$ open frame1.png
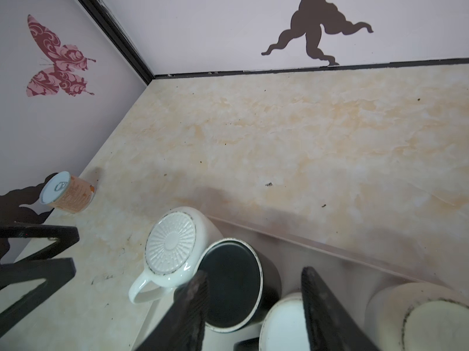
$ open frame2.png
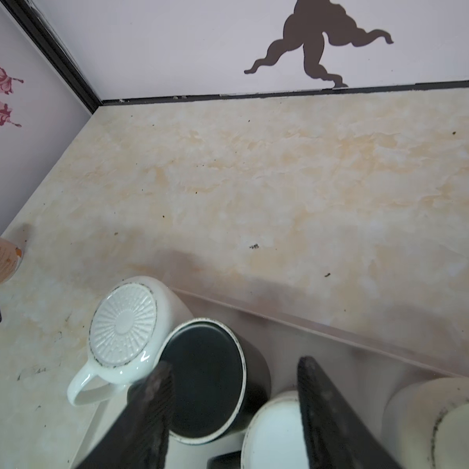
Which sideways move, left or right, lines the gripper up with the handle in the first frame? left
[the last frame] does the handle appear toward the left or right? left
